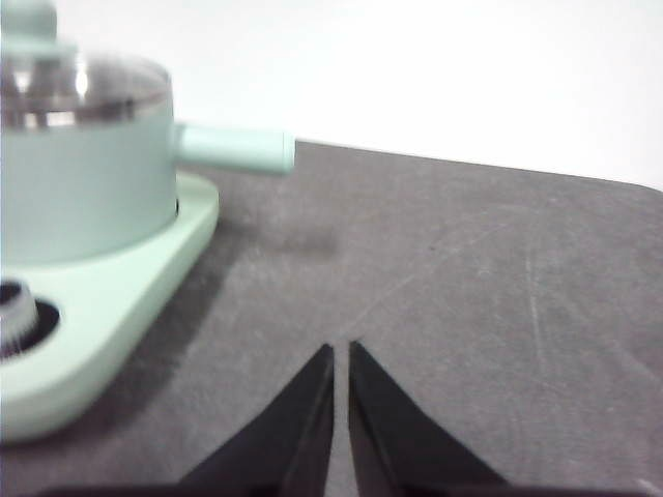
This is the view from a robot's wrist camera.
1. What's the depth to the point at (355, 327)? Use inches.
Approximately 13 in.
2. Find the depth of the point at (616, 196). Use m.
Approximately 0.64 m.
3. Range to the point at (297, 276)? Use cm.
Approximately 39 cm.
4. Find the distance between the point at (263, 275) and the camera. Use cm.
Approximately 39 cm.
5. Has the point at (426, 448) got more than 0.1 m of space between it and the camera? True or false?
False.
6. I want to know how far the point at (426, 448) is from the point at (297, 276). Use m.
Approximately 0.32 m.
